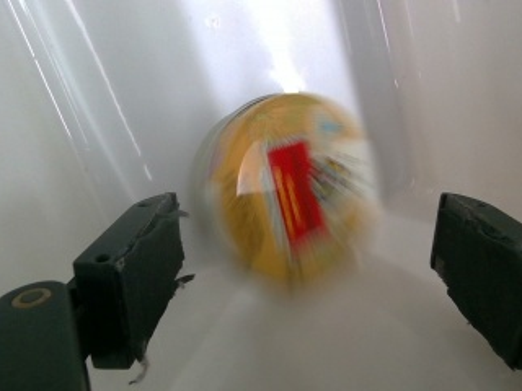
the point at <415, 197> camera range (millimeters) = 179
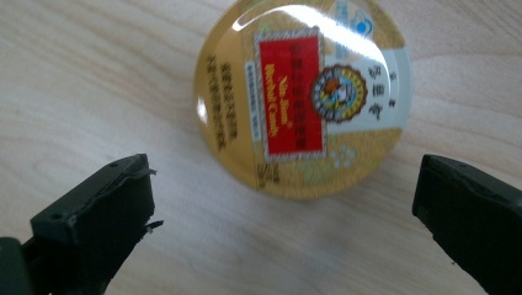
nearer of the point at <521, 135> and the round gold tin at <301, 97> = round gold tin at <301, 97>
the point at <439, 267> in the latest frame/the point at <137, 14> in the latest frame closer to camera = point at <137, 14> in the latest frame
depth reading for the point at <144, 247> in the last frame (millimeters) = 125
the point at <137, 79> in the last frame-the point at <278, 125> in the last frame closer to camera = point at <278, 125> in the last frame
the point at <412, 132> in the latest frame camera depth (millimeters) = 109
